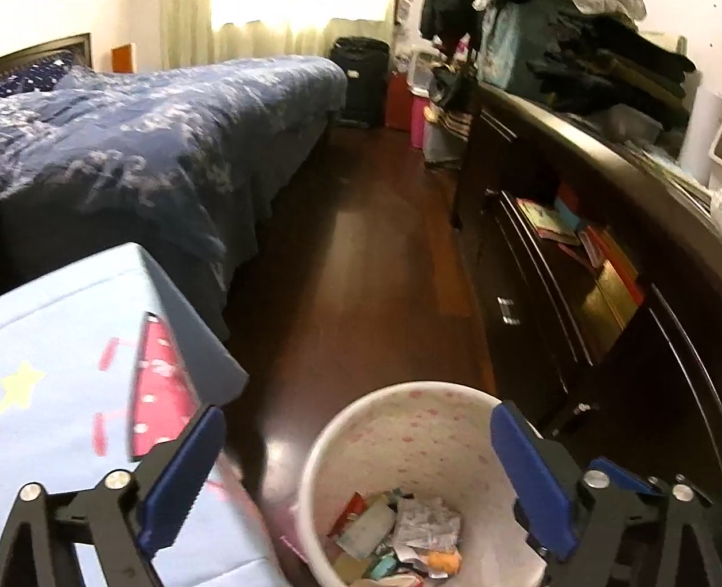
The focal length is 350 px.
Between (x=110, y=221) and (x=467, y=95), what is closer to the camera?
(x=110, y=221)

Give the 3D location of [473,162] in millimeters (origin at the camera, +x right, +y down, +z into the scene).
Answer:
(399, -466, 1149)

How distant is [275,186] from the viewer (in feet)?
3.396

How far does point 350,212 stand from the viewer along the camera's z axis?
4.727 ft

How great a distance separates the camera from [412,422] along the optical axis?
1.097 ft

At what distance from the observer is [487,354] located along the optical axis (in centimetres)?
90.6

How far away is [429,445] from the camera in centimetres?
36.1

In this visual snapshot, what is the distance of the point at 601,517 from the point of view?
5.0 centimetres

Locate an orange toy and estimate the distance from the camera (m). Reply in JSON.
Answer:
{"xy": [445, 562], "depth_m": 0.334}

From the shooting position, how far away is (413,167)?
6.424ft

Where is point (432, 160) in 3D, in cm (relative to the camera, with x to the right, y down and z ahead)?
(42.8, -79.7, 197.8)

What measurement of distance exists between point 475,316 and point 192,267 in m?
0.798

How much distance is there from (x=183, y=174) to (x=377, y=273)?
0.769m

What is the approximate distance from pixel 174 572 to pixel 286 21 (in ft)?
10.542

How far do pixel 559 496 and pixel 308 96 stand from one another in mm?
1223

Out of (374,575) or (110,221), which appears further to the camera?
(110,221)

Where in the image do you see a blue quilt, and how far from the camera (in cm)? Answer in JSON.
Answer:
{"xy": [132, 143], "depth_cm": 42.0}

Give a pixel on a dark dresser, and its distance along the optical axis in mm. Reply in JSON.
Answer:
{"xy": [620, 315], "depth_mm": 497}

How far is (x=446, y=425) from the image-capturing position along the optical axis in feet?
1.094

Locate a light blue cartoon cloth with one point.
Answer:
(17, 401)

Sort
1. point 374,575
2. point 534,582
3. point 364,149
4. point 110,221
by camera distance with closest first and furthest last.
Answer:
1. point 534,582
2. point 374,575
3. point 110,221
4. point 364,149
